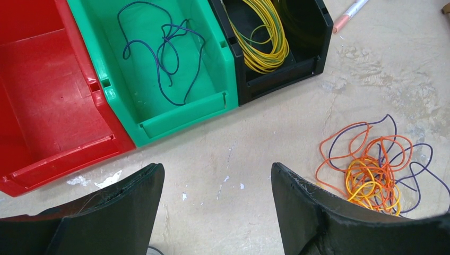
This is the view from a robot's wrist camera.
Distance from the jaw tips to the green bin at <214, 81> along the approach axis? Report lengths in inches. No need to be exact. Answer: 6 in.
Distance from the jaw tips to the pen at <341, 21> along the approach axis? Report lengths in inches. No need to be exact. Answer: 10 in.
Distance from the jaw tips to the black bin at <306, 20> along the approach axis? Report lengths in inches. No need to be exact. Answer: 8 in.
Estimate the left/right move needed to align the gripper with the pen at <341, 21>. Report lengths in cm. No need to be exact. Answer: 17 cm right.
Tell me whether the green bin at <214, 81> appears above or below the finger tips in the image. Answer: Above.
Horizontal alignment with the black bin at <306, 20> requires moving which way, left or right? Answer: Right.
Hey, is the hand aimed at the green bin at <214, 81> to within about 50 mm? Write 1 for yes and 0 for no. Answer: 1
